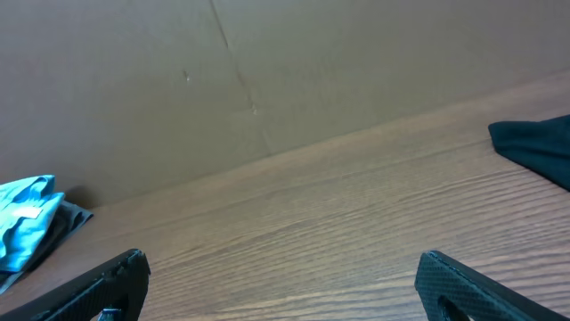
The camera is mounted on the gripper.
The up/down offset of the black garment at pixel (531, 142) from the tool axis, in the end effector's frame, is 61 mm down.
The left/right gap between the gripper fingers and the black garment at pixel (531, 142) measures 317 mm right.
